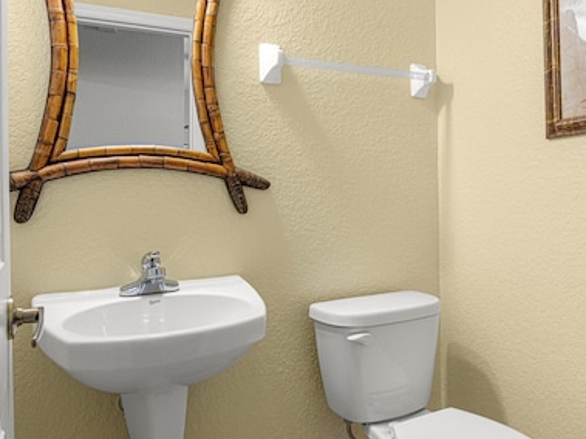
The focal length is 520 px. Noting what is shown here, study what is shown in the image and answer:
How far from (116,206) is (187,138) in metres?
0.28

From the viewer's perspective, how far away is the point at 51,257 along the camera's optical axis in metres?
1.37

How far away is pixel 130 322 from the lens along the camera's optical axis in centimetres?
136

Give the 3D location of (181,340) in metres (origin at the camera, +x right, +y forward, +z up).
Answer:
(-0.23, 1.09, -0.25)

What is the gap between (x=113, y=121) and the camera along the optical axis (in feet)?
4.70

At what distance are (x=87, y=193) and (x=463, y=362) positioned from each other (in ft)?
4.46

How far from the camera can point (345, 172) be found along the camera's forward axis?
1740 millimetres

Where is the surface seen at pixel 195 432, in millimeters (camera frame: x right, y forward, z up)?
(-281, 1566, -613)

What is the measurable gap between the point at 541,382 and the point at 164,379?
1.10 m

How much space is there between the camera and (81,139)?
139 cm

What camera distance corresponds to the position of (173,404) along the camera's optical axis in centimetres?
131

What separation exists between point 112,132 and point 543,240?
1.28 meters

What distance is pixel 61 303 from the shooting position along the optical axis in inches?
51.3

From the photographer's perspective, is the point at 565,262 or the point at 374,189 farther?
the point at 374,189

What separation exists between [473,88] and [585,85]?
410mm

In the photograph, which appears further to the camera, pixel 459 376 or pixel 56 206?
pixel 459 376

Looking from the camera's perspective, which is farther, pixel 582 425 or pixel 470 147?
pixel 470 147

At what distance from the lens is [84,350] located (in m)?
1.05

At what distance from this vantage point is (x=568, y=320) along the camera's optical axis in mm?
1482

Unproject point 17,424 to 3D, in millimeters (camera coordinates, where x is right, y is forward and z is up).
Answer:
(-682, 1352, -505)

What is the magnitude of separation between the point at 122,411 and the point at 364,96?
1.21 metres
